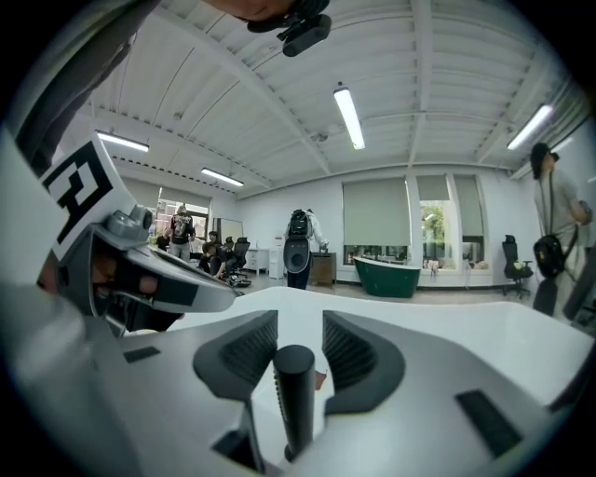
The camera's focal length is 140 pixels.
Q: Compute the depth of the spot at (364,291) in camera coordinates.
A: approx. 259cm
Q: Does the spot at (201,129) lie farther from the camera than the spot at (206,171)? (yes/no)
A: no
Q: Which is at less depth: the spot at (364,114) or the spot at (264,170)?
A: the spot at (364,114)
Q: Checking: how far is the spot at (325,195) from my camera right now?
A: approx. 358cm
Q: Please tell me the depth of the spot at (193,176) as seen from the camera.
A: approx. 345cm
